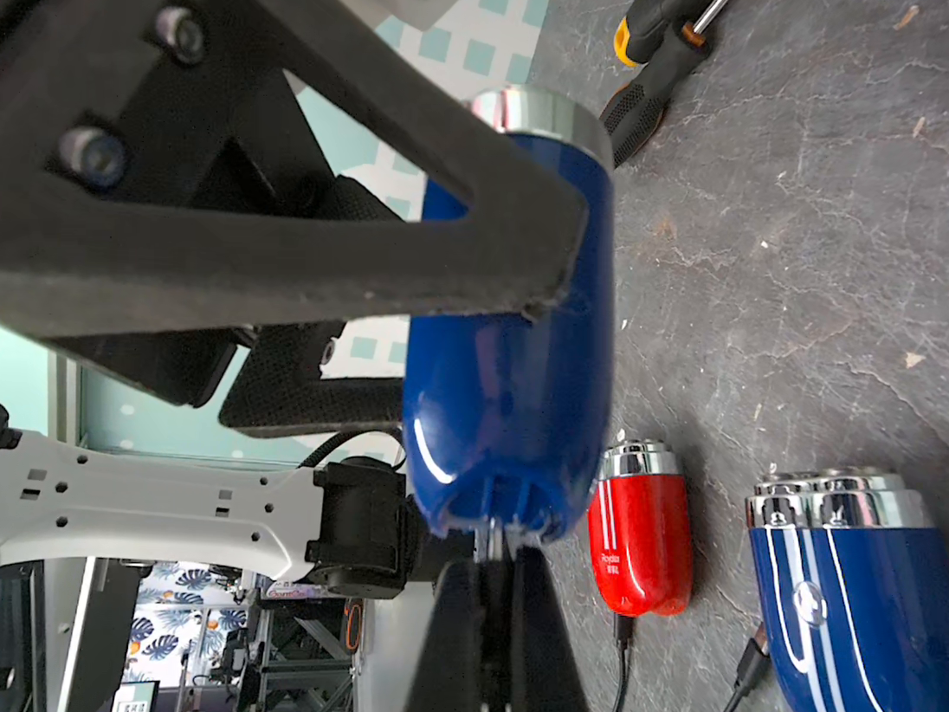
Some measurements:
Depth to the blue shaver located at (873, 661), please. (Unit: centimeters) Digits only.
15.7
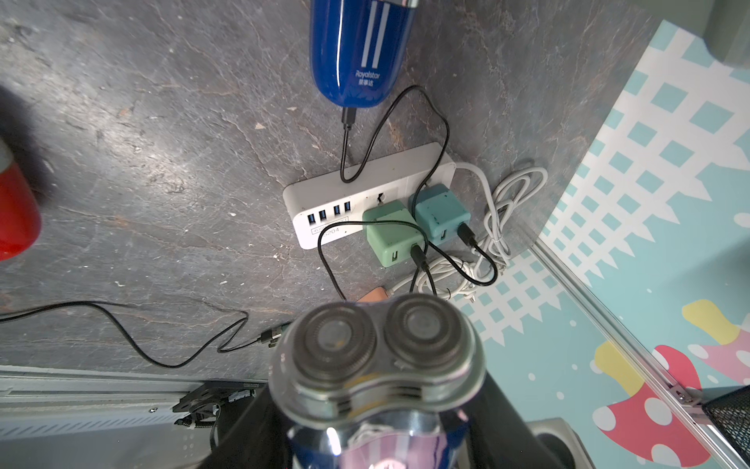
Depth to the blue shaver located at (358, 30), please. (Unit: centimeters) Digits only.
13.0
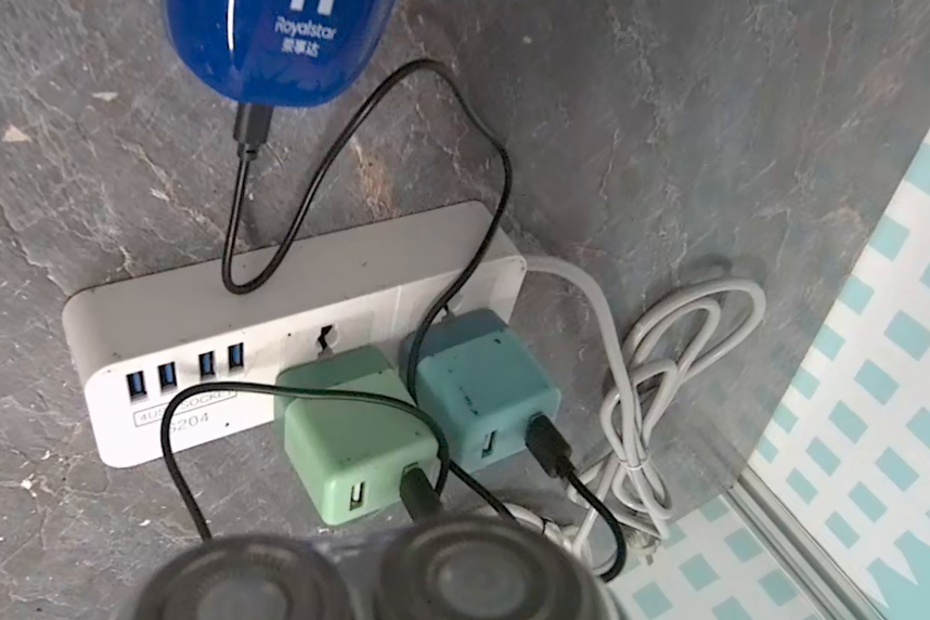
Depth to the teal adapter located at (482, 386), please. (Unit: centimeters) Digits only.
24.5
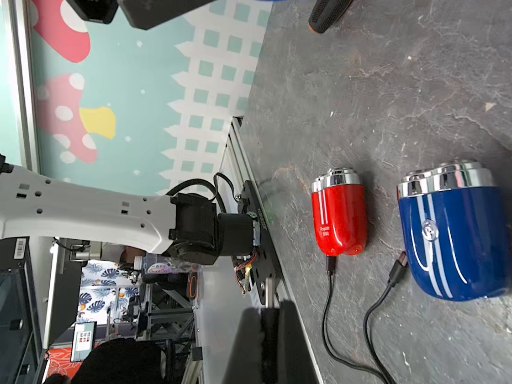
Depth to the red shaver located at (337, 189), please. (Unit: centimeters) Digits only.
26.6
